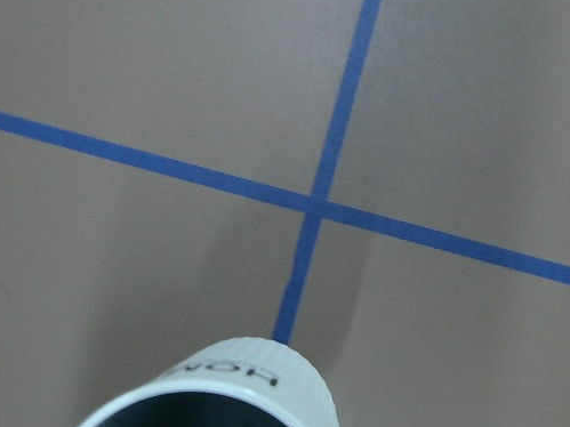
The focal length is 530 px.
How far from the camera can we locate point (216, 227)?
300mm

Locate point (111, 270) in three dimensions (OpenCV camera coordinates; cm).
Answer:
(-9.8, 3.2, 29.9)

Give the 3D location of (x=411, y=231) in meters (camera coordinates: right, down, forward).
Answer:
(0.072, 0.010, 0.296)

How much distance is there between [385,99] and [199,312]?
0.528 feet

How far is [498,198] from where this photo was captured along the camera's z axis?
29.7cm

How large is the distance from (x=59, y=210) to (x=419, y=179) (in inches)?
8.08

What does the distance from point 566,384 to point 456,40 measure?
0.667ft

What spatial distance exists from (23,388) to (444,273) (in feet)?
0.796

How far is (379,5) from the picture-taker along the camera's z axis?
310mm

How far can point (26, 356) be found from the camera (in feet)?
0.971

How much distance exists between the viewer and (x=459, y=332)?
29.0 centimetres

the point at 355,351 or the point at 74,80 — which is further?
the point at 74,80

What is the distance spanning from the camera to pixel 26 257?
0.990ft

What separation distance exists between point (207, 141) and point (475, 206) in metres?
0.157

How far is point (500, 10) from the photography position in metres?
0.308

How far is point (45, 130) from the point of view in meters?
0.308

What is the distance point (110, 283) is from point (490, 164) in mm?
225

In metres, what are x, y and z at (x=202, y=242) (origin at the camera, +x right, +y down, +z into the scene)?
(-0.046, 0.016, 0.299)

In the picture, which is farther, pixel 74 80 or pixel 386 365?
pixel 74 80

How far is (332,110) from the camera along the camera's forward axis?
30.5 cm

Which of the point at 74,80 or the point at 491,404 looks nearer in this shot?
the point at 491,404
